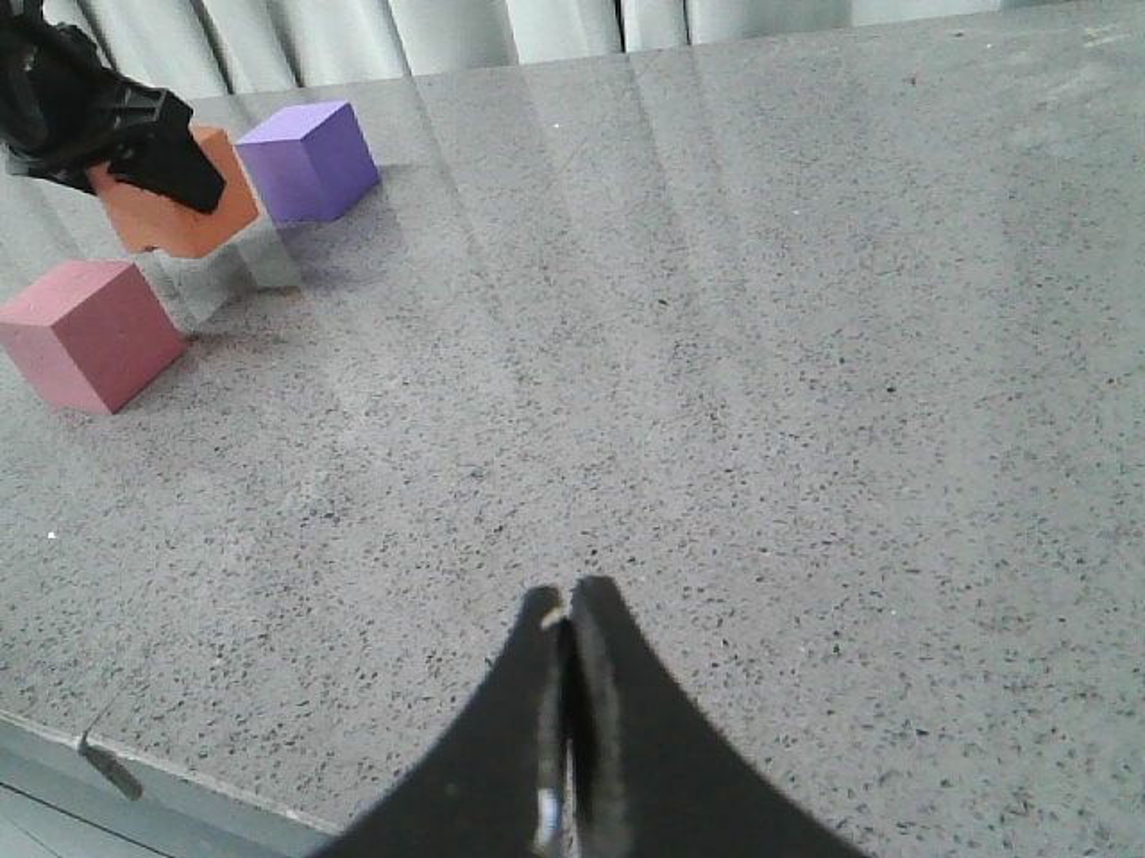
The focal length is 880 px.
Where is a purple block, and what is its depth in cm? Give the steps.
Position in the image: (308, 161)
Edge pixels: (284, 108), (339, 217)
Apparent size = sqrt((339 - 284)**2 + (217 - 108)**2) = 122 px
True size ~ 8.2 cm
Depth = focal length * true size / apparent size = 880 * 8.2 / 122 = 59.1 cm
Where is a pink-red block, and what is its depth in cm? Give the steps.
Position in the image: (90, 335)
Edge pixels: (46, 274), (133, 396)
Apparent size = sqrt((133 - 46)**2 + (396 - 274)**2) = 150 px
True size ~ 7.9 cm
Depth = focal length * true size / apparent size = 880 * 7.9 / 150 = 46.3 cm
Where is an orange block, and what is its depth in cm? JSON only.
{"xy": [149, 222], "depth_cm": 51.8}
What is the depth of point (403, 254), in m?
0.536
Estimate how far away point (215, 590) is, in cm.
34.7
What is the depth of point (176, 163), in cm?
49.1
